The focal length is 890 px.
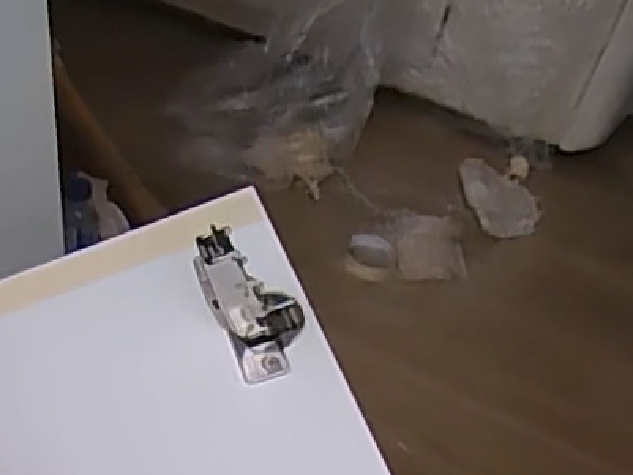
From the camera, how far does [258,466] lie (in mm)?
477

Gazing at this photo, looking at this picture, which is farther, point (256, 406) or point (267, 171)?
point (267, 171)

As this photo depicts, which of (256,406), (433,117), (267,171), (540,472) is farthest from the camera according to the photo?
(433,117)

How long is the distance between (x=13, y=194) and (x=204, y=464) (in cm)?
31.4

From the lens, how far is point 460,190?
61.23 inches

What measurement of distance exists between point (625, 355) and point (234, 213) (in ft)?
3.295

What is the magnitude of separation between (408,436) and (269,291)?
0.765m

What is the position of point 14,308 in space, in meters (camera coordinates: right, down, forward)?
(-0.164, 0.038, 0.460)

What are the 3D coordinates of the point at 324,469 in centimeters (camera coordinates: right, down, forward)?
(0.3, 12.5, 47.0)

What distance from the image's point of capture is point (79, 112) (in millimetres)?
1209

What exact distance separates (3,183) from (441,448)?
70.5 cm

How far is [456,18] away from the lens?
5.132 feet

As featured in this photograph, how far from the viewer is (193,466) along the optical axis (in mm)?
480

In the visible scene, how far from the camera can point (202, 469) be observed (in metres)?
0.481

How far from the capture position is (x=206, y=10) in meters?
1.874

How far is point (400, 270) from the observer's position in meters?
1.369

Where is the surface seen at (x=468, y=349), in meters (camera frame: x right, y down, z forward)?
(0.203, 0.161, 1.275)

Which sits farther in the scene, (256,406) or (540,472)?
(540,472)

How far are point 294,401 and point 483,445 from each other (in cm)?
74.3

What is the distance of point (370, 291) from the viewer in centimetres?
135.3

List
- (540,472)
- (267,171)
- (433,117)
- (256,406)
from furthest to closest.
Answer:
1. (433,117)
2. (267,171)
3. (540,472)
4. (256,406)

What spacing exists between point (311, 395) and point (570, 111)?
3.899 ft
